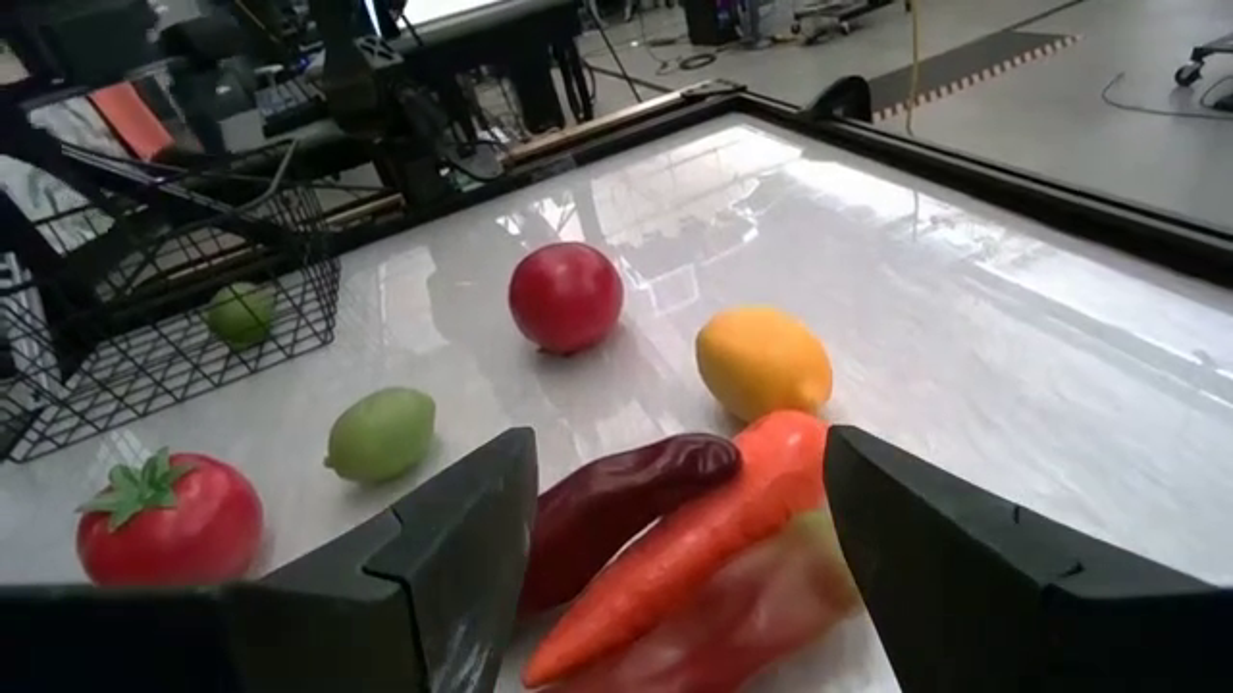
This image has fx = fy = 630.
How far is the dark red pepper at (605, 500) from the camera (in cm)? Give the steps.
Actual size ≈ 3.2 cm
Edge pixels: (581, 467), (633, 536)
Size in the image = √((633 - 581)² + (536 - 467)²) = 86 px
Depth = focal length · actual size / size in the image = 630 · 3.2 / 86 = 23.4 cm
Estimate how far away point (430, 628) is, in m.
0.065
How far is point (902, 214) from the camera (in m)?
0.440
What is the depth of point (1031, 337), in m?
0.306
